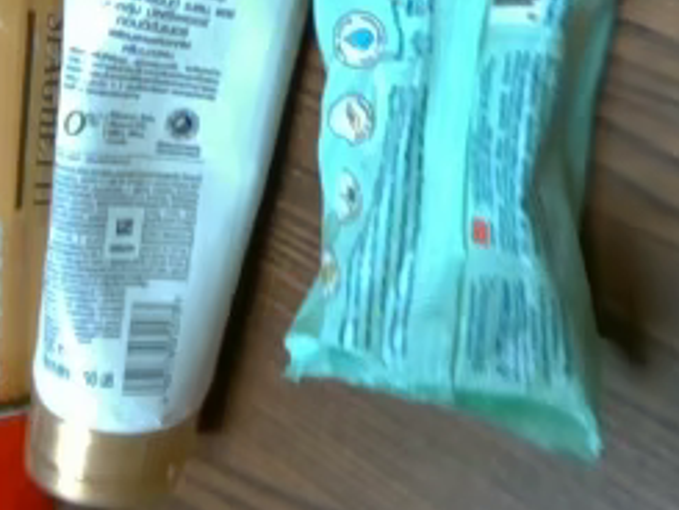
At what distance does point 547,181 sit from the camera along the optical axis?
0.185 m

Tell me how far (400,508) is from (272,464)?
45 mm

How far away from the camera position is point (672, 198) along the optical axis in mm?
193

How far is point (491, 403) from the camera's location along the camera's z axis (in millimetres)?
197

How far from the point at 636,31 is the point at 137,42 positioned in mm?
116

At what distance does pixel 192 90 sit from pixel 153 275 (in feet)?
0.162

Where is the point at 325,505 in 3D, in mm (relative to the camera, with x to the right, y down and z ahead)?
(-3, 73, 270)

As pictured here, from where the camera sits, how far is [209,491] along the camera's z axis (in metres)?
0.298

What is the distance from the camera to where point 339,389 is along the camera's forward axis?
258 mm

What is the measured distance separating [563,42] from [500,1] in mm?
16

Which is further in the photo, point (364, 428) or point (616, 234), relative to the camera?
point (364, 428)

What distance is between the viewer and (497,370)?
0.630 ft

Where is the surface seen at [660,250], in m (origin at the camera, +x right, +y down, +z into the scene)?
(0.072, -0.001, 0.197)

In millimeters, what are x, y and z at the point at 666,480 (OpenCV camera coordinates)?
(76, 52, 208)

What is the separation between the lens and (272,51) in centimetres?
22.8

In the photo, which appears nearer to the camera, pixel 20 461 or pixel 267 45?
pixel 267 45

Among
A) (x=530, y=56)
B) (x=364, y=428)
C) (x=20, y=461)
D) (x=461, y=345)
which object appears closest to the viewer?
(x=530, y=56)

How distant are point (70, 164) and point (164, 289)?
0.041m

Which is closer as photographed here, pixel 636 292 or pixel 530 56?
pixel 530 56

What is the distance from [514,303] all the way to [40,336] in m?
0.130

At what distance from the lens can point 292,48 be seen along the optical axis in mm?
232

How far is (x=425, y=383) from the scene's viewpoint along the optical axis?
205 millimetres

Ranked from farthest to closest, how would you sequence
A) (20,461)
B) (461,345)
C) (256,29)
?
(20,461), (256,29), (461,345)
